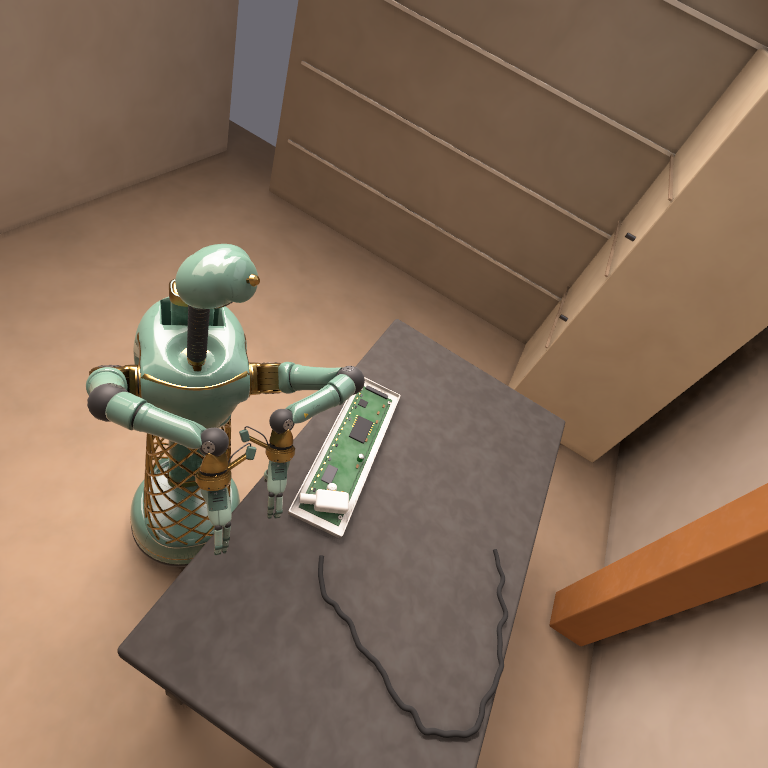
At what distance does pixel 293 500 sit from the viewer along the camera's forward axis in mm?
1381

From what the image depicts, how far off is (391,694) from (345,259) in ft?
9.353

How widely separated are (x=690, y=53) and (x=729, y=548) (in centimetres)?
220.7

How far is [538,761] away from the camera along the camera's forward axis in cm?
181.0

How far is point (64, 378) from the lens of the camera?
7.105 ft

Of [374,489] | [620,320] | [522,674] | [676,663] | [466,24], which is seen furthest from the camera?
[466,24]

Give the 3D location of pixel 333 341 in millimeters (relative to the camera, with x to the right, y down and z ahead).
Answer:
(-307, -259, 2874)

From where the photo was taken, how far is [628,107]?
241.7 centimetres

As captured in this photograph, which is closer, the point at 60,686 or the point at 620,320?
the point at 60,686

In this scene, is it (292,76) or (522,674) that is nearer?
(522,674)

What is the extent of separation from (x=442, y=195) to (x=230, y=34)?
72.17 inches

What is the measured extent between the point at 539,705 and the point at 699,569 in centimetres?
89.7

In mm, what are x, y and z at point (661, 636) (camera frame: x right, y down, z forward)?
(1077, 980, 1834)

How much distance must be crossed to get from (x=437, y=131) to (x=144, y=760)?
3.240 m

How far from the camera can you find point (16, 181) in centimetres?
248.8

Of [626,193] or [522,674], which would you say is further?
[626,193]

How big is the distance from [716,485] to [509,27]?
2.440 metres

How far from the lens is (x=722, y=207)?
1883 millimetres

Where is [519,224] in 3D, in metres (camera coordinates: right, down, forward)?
(0.861, -1.013, 3.000)

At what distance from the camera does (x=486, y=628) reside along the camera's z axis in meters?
1.328

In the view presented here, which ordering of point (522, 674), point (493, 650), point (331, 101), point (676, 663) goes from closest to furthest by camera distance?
point (493, 650) < point (676, 663) < point (522, 674) < point (331, 101)

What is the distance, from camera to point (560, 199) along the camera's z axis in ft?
9.220

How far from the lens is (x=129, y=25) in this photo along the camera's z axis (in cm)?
256.2
